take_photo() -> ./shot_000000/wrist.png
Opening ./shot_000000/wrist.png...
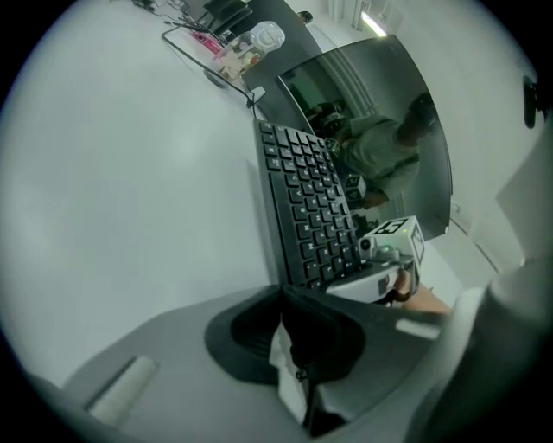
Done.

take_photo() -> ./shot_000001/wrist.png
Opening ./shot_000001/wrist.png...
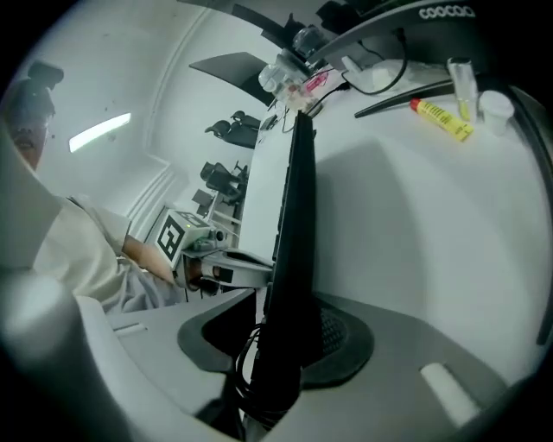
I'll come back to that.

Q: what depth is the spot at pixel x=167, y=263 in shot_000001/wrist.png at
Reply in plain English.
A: Looks like 15.2cm.
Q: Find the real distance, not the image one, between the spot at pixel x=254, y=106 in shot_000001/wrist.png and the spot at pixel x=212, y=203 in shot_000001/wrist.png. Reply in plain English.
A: Looks like 218.6cm.
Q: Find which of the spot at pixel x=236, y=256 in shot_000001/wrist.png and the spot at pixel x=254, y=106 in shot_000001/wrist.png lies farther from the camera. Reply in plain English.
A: The spot at pixel x=254, y=106 in shot_000001/wrist.png is deeper.
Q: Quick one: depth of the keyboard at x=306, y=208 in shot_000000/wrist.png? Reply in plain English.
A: 14.0cm, roughly.
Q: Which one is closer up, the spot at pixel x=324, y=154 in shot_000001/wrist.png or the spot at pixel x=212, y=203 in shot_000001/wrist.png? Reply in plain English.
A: Should be the spot at pixel x=324, y=154 in shot_000001/wrist.png.
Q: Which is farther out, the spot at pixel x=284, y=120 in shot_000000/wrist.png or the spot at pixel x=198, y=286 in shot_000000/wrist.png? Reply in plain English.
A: The farther one is the spot at pixel x=284, y=120 in shot_000000/wrist.png.
